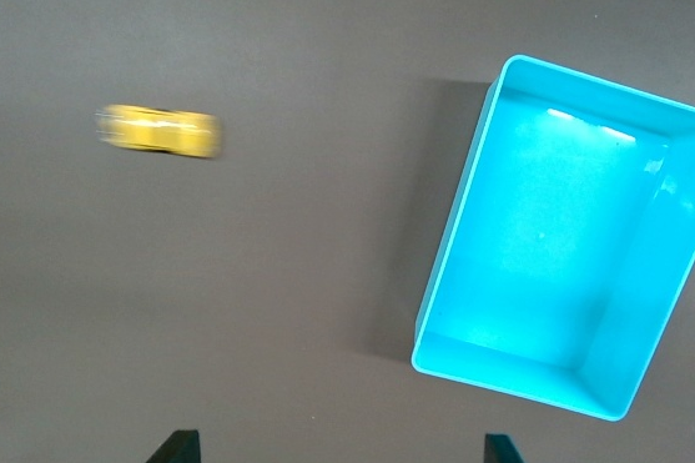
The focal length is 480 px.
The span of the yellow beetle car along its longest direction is 13.9 centimeters.
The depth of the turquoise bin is 55.4 centimeters.
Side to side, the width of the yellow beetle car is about 4.6 centimeters.
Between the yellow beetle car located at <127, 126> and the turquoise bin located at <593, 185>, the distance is 53.4 centimeters.
